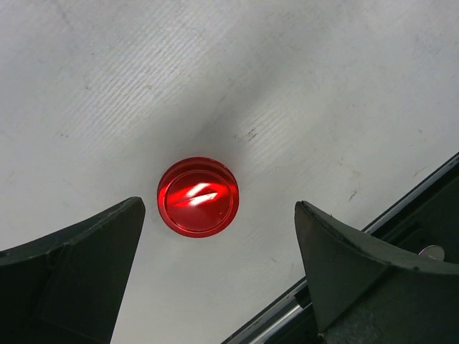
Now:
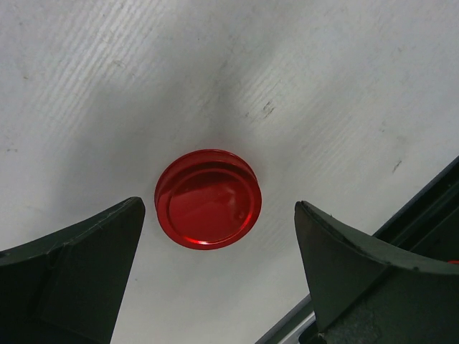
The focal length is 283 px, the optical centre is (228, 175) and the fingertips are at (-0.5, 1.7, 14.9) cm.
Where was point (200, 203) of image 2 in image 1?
[191, 197]
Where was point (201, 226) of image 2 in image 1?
[190, 216]
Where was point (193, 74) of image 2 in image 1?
[200, 101]
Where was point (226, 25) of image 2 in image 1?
[228, 72]
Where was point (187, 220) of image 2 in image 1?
[180, 209]
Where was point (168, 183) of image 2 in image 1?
[169, 177]
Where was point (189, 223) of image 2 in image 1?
[181, 213]
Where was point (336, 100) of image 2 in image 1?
[304, 135]
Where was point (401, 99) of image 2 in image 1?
[356, 141]
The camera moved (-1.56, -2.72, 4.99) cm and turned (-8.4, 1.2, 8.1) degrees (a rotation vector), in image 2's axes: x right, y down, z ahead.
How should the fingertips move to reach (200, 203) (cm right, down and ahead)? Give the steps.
Match in image 1: (191, 197)
Lens distortion: small
Corrected for the turn = (191, 197) rotated by (8.4, -1.2, -8.1) degrees = (186, 161)
Parallax in y = 161 - 203 = -42 px
Pixels from centre = 161 - 175 = -14 px
Depth = (focal length × move down - pixels from centre × move ahead) / parallax = (283 × (-2.72) - (-14) × 4.99) / (-42) = (-769.76 - (-69.86)) / (-42) = -699.9 / (-42) = 16.7 cm
Right of the camera = (x - centre x) × depth / focal length = (200 - 228) × 16.7 / 283 = -1.7 cm
Down from the camera = (y - centre y) × depth / focal length = (203 - 175) × 16.7 / 283 = 1.7 cm
From the fingertips = (right, down, depth) - fingertips = (-1.7, 1.7, 16.7) - (-0.5, 1.7, 14.9) = (-1.2, 0.0, 1.8) cm
Between the fingers? maybe
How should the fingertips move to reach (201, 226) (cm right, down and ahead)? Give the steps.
Match in image 1: (190, 216)
Lens distortion: small
Corrected for the turn = (190, 216) rotated by (8.4, -1.2, -8.1) degrees = (188, 180)
Parallax in y = 180 - 226 = -46 px
Pixels from centre = 180 - 175 = 5 px
Depth = (focal length × move down - pixels from centre × move ahead) / parallax = (283 × (-2.72) - 5 × 4.99) / (-46) = (-769.76 - 24.95) / (-46) = -794.71 / (-46) = 17.3 cm
Right of the camera = (x - centre x) × depth / focal length = (201 - 228) × 17.3 / 283 = -1.7 cm
Down from the camera = (y - centre y) × depth / focal length = (226 - 175) × 17.3 / 283 = 3.1 cm
From the fingertips = (right, down, depth) - fingertips = (-1.7, 3.1, 17.3) - (-0.5, 1.7, 14.9) = (-1.2, 1.4, 2.4) cm
Between the fingers? no
